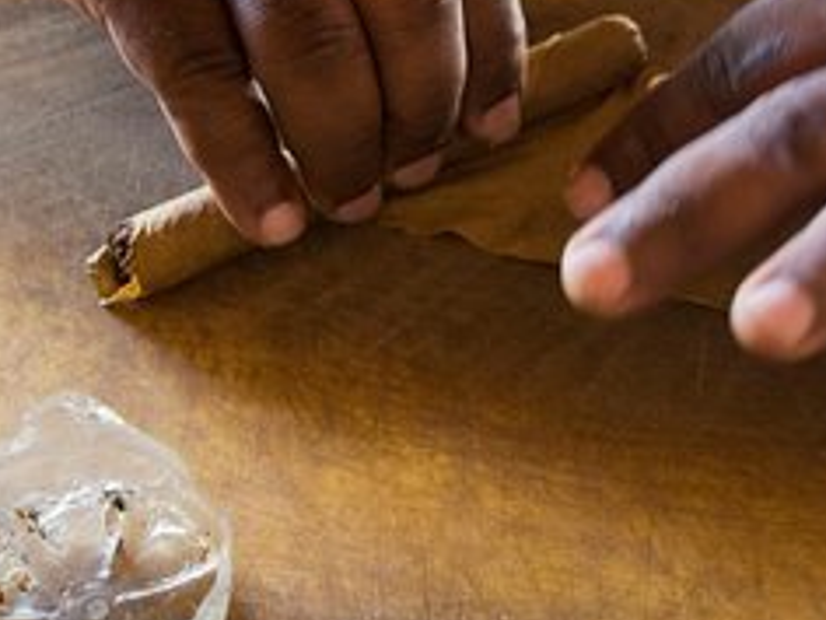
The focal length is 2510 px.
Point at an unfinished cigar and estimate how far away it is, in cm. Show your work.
Position in the image: (215, 239)
Edge pixels: (96, 281), (642, 43)
Span in the image = √((642 − 96)² + (281 − 43)²) = 596 px
True span ≈ 14.4 cm
Depth = focal length × true span / span in the image = 2510 × 14.4 / 596 = 60.6 cm
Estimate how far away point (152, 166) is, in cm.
63.6
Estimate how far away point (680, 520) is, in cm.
57.2
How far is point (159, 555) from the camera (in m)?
0.56
